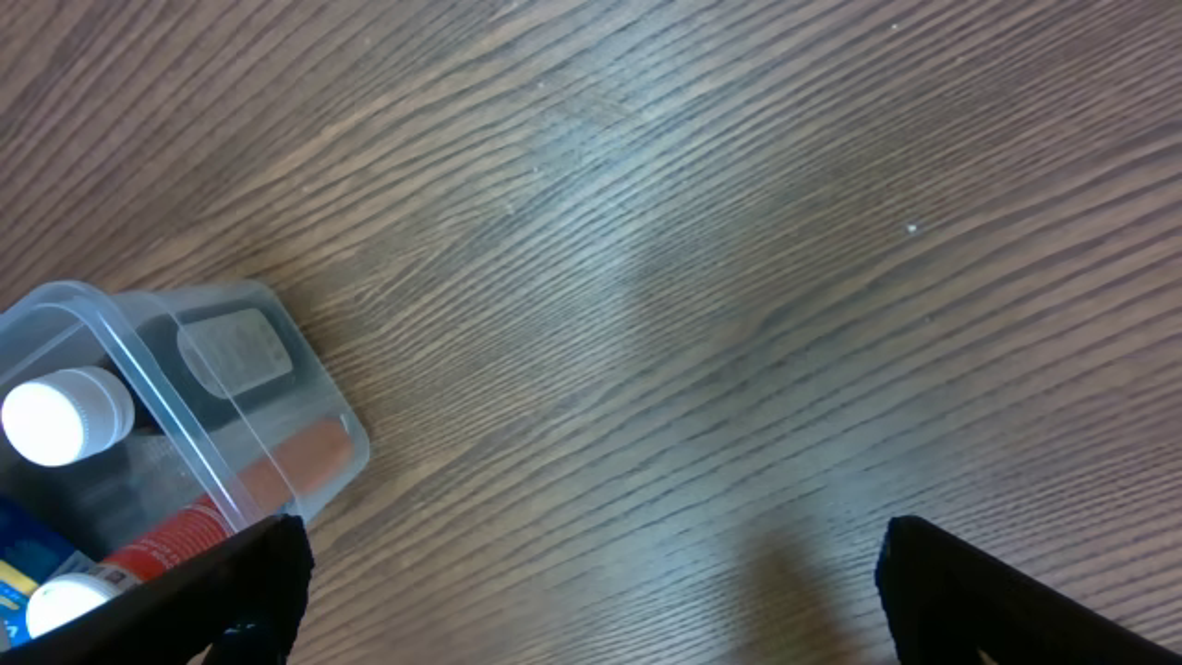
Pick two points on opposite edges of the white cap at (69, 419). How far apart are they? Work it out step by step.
Physical size ≈ 2.9 cm
Endpoints: (53, 374), (83, 457)
Apparent size = √((83 − 53)² + (457 − 374)²) = 88 px
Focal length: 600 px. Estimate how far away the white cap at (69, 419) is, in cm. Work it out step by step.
Depth = focal length × physical size / apparent size = 600 × 2.9 / 88 = 19.8 cm
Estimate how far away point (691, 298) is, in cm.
26.6
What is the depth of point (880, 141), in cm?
23.9
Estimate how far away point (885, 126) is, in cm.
23.7
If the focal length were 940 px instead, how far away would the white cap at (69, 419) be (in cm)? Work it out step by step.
Depth = focal length × physical size / apparent size = 940 × 2.9 / 88 = 31.0 cm
